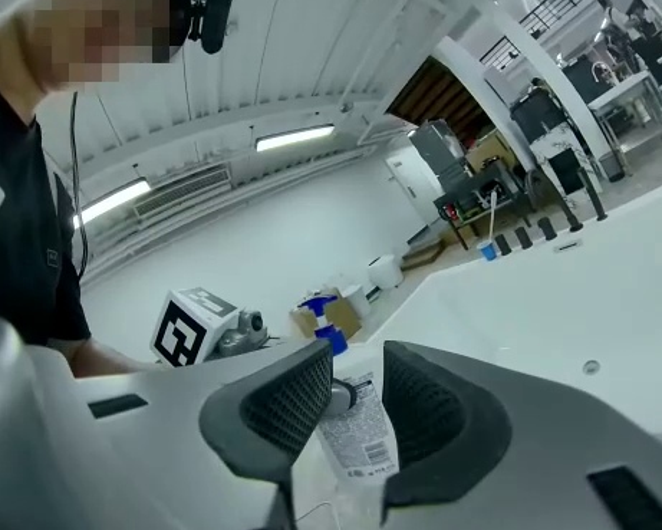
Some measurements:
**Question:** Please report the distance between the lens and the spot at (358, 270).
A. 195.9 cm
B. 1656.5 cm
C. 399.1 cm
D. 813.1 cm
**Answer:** C

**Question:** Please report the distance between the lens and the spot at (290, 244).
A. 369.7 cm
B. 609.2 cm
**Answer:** A

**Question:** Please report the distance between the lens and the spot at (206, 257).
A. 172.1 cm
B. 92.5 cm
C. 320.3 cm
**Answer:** C

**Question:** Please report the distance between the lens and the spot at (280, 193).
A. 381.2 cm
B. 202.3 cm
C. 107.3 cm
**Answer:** A

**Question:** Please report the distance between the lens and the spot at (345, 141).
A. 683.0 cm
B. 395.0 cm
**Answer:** B

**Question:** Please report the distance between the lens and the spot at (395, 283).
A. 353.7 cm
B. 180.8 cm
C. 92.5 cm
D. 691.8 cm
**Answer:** A

